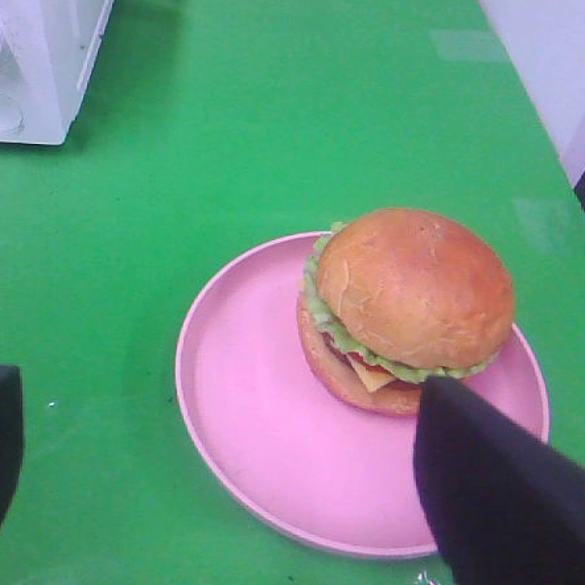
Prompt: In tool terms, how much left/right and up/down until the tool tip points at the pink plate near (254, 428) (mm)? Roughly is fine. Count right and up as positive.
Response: (+19, -157)

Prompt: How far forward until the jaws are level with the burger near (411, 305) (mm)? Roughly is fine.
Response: 192

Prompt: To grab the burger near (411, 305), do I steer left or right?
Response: right

